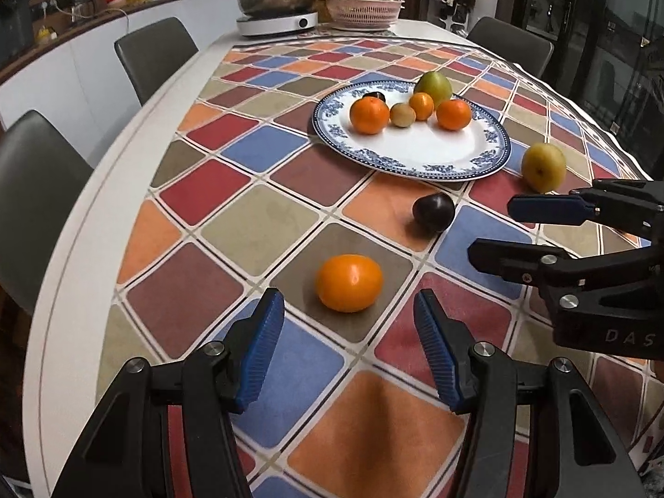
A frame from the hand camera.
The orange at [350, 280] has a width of 4 cm.
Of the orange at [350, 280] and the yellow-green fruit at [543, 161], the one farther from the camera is the yellow-green fruit.
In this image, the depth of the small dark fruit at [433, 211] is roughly 19 cm.
